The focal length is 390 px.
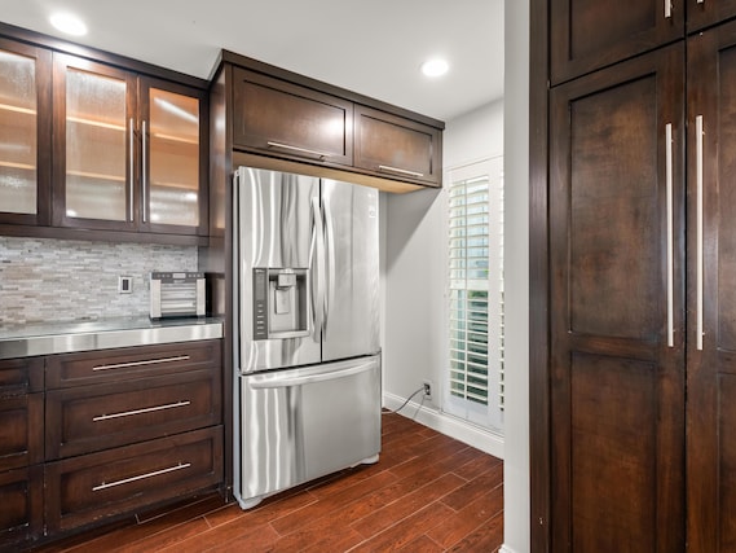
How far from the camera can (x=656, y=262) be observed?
3.87 feet

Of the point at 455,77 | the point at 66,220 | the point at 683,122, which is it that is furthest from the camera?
the point at 455,77

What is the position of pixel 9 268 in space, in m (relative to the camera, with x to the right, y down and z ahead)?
(-1.97, -0.04, 2.04)

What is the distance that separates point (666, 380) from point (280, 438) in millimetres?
1756

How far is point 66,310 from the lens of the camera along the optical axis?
7.24ft

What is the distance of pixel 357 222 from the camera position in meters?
2.45

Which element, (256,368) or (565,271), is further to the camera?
(256,368)

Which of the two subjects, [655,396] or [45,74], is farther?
[45,74]

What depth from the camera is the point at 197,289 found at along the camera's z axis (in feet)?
7.55

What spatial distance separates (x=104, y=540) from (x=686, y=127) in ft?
9.09

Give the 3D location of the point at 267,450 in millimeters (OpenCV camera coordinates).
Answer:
(-549, 939, 2078)

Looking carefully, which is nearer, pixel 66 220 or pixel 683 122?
pixel 683 122

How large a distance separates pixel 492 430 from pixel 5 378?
2731 mm

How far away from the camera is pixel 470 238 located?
9.40ft

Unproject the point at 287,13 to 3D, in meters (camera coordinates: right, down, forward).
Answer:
(-0.37, -1.22, 1.79)

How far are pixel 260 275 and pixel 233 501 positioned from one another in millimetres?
1257

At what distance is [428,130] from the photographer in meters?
3.04

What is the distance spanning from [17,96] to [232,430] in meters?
2.03

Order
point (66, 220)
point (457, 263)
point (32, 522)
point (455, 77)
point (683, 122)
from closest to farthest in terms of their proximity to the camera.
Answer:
1. point (683, 122)
2. point (32, 522)
3. point (66, 220)
4. point (455, 77)
5. point (457, 263)

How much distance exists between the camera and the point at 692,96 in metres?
1.11

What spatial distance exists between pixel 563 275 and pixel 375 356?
1462 millimetres

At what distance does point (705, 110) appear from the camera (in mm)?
1094

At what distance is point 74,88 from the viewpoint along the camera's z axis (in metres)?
1.99
